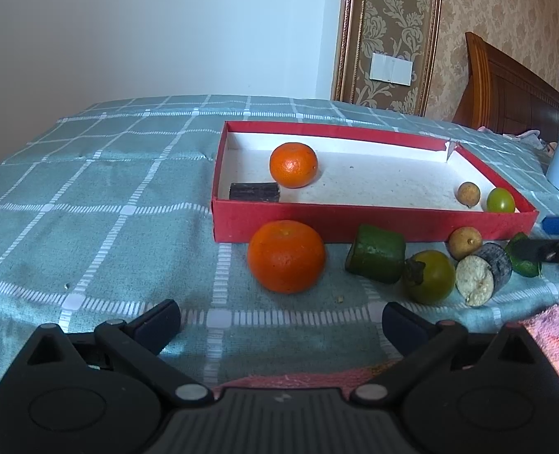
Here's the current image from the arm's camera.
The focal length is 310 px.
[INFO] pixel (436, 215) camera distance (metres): 0.203
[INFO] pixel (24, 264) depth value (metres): 0.161
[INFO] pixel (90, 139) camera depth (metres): 0.367
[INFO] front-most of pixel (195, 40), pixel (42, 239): pixel (42, 239)
